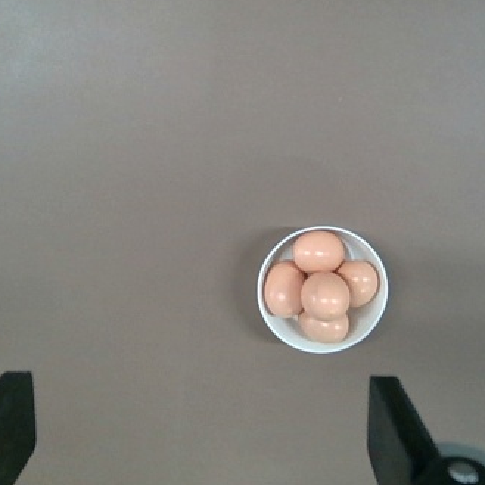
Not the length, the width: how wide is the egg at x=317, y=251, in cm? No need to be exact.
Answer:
5
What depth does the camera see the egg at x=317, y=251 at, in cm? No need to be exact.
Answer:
51
